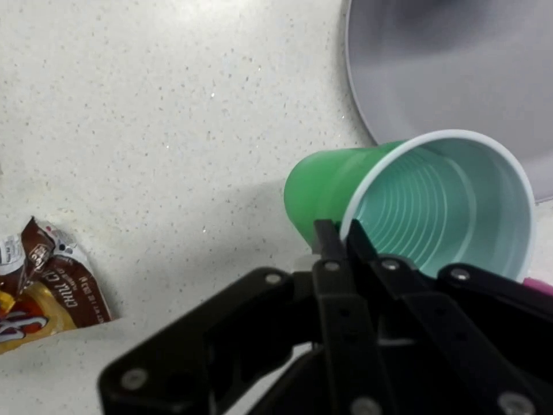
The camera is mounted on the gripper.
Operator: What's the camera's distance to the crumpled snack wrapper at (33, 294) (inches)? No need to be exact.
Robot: 13
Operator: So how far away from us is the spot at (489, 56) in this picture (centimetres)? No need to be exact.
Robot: 33
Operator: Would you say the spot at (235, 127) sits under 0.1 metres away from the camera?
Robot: No.
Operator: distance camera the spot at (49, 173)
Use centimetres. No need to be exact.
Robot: 34
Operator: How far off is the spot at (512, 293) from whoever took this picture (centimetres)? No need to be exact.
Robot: 12
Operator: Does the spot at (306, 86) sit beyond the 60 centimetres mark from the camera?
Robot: No.
